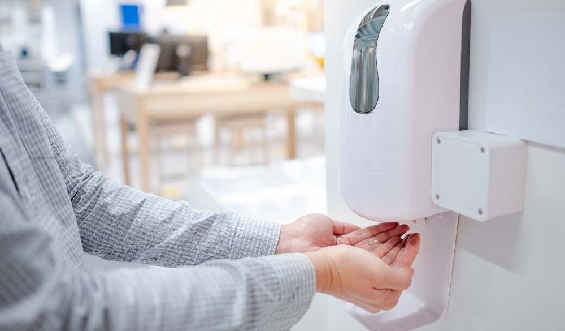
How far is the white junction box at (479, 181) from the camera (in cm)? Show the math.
Opposite edges: (431, 175), (525, 175)
Actual span ≈ 10.1 cm
Apparent span = 525 - 431 = 94 px
Focal length ≈ 430 px
Distance from the camera = focal length · actual span / apparent span = 430 · 10.1 / 94 = 46.2 cm
